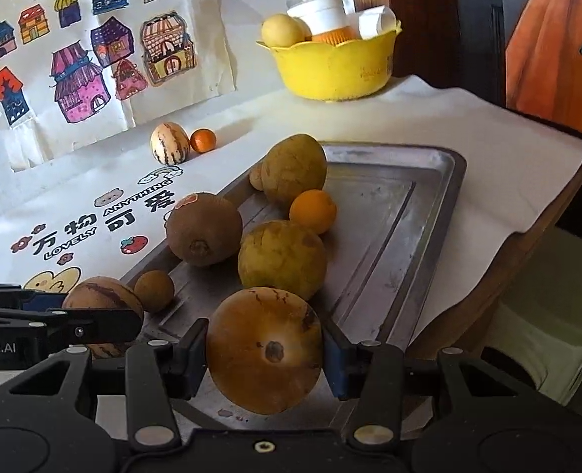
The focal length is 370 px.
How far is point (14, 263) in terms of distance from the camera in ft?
1.08

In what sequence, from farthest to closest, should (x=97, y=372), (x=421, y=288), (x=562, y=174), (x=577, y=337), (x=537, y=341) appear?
1. (x=537, y=341)
2. (x=577, y=337)
3. (x=562, y=174)
4. (x=421, y=288)
5. (x=97, y=372)

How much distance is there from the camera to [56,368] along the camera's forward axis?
0.235ft

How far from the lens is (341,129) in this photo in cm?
43.9

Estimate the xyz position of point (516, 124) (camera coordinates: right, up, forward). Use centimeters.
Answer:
(28.1, 13.7, 38.9)

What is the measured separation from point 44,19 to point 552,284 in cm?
85.2

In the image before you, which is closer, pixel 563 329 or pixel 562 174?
pixel 562 174

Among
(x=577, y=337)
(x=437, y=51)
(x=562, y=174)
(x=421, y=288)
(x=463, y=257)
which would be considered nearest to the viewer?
(x=421, y=288)

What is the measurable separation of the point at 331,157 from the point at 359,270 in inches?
6.44

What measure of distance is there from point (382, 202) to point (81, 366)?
0.849 ft

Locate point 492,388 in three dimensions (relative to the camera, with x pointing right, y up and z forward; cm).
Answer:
(4.6, -3.4, 7.1)

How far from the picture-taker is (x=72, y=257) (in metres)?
0.32

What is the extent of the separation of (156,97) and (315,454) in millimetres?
548

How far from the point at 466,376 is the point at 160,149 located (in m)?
0.42

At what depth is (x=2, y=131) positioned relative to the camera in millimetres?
393

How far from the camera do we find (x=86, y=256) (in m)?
0.32

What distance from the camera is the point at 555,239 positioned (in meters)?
0.57

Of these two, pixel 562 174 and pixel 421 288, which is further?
pixel 562 174

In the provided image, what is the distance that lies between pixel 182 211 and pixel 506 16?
26.91 inches

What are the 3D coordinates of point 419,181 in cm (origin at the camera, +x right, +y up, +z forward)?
(11.1, 4.7, 30.6)

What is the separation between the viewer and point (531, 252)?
9.70 inches

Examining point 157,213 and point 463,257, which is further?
point 157,213

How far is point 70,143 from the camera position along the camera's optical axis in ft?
1.48
